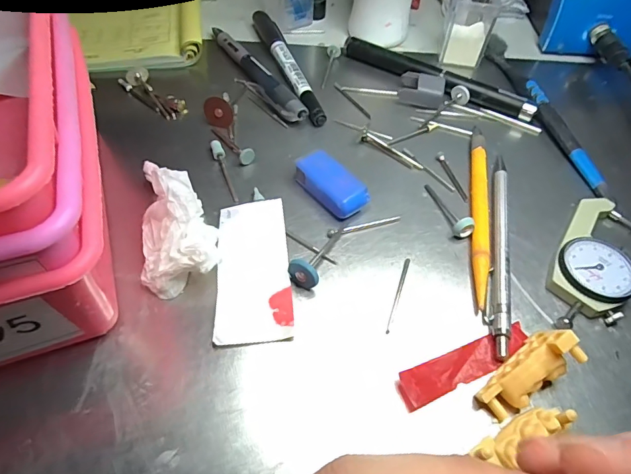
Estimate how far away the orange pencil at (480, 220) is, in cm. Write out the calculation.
Edges: (478, 130), (481, 312)
Actual span parallel to the image plane ≈ 10.5 cm
Apparent span = √((481 − 478)² + (312 − 130)²) = 182 px
Focal length ≈ 430 px
Distance = focal length × actual span ÷ apparent span = 430 × 10.5 ÷ 182 = 24.8 cm
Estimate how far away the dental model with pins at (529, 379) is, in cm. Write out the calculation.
Edges: (483, 406), (575, 334)
Actual span parallel to the image plane ≈ 5.1 cm
Apparent span = √((575 − 483)² + (406 − 334)²) = 117 px
Distance = focal length × actual span ÷ apparent span = 430 × 5.1 ÷ 117 = 18.7 cm
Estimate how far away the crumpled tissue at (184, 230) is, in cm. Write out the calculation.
Edges: (176, 170), (173, 298)
Actual span parallel to the image plane ≈ 6.4 cm
Apparent span = √((176 − 173)² + (298 − 170)²) = 128 px
Distance = focal length × actual span ÷ apparent span = 430 × 6.4 ÷ 128 = 21.5 cm
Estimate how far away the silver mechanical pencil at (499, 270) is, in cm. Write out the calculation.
Edges: (496, 156), (496, 358)
Actual span parallel to the image plane ≈ 11.0 cm
Apparent span = 358 − 156 = 202 px
Distance = focal length × actual span ÷ apparent span = 430 × 11.0 ÷ 202 = 23.4 cm
